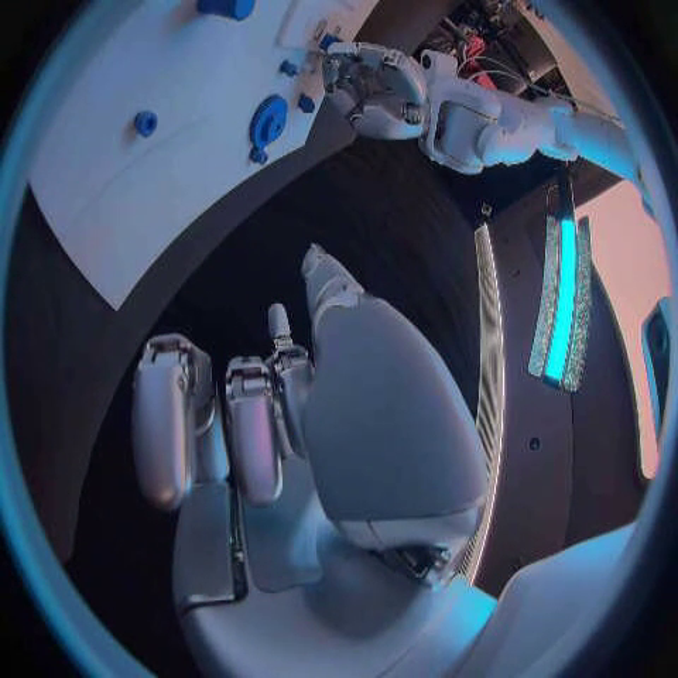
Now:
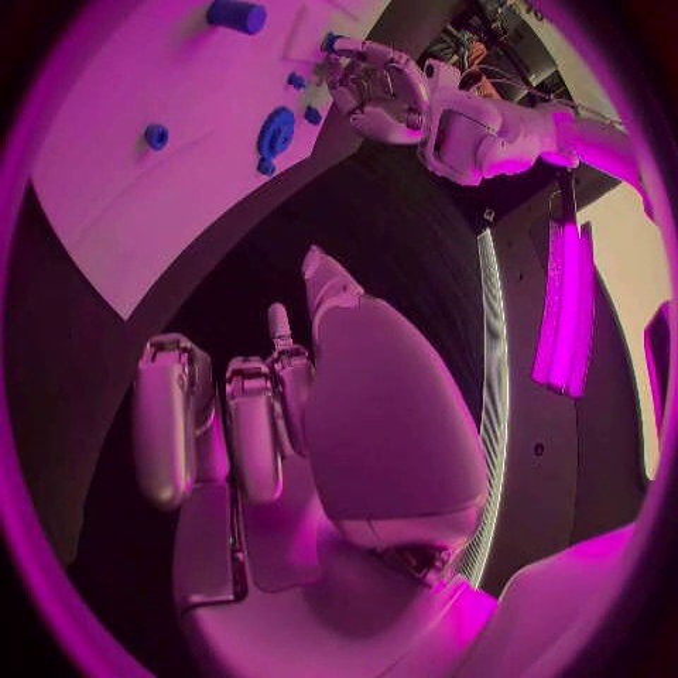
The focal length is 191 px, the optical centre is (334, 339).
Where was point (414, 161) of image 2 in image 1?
[413, 153]
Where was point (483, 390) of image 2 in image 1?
[479, 384]
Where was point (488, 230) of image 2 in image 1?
[485, 226]
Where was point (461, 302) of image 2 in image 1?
[457, 297]
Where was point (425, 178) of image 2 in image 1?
[423, 173]
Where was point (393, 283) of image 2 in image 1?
[389, 276]
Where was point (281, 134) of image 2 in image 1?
[274, 123]
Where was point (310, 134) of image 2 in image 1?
[303, 123]
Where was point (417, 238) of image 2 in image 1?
[414, 231]
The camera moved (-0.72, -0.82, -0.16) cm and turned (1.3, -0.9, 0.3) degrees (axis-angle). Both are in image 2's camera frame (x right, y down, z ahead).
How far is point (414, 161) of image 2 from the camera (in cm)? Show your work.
Same point in image 1: (413, 153)
Lens distortion: too large to triangulate
Depth ≈ 168.3 cm
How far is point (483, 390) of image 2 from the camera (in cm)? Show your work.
Same point in image 1: (479, 384)
Lens distortion: too large to triangulate
Depth ≈ 112.1 cm
